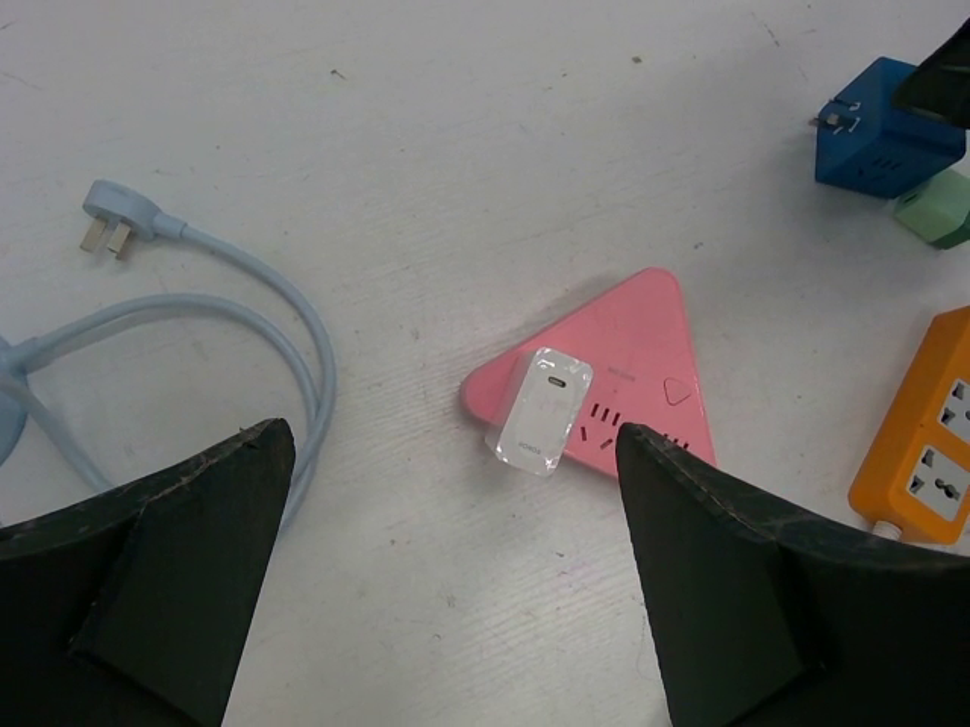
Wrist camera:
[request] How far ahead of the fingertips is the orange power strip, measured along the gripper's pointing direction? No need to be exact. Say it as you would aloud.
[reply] Three inches.
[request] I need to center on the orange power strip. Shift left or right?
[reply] Right.
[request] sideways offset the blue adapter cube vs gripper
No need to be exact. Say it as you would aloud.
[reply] Right: ten inches.
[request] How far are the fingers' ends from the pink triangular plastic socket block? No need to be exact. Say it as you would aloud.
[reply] Eight inches.
